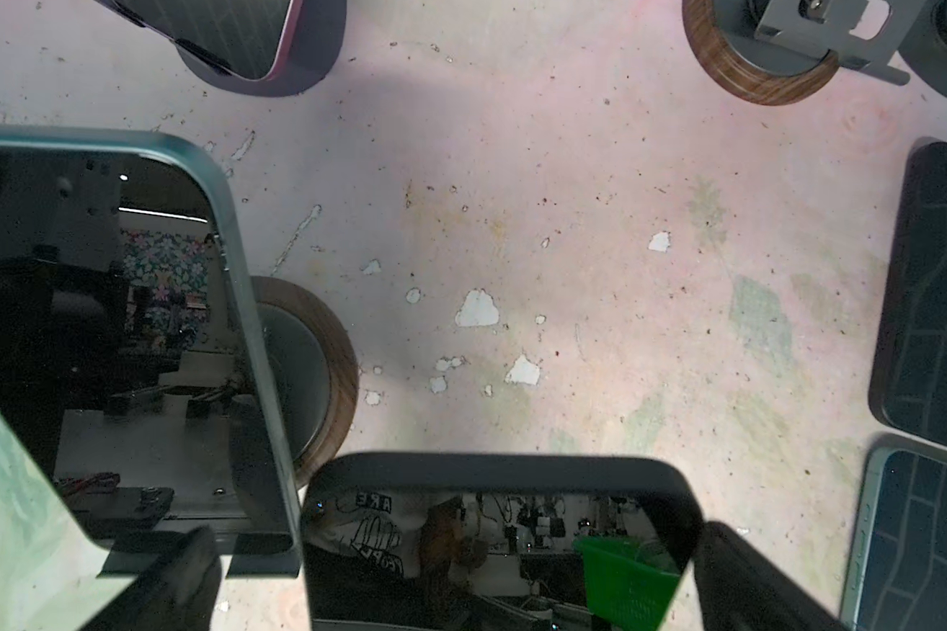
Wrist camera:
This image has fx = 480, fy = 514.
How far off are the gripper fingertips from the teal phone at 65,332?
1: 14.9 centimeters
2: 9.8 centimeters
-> 2
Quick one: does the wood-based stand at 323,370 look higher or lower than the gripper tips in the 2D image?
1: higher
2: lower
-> 1
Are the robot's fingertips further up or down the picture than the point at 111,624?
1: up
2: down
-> 1
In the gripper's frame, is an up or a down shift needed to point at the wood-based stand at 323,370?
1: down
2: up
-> 1
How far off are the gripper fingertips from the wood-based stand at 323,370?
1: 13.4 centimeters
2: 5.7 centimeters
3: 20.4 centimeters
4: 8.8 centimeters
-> 1
